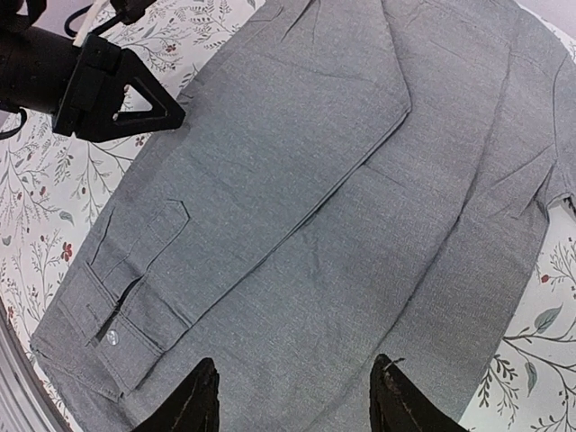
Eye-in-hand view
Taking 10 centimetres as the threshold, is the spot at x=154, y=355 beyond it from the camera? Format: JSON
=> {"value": true}
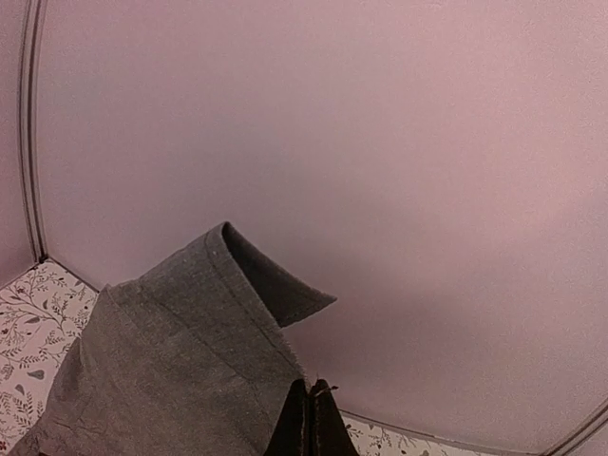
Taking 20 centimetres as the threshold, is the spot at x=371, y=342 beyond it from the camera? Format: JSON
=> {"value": true}
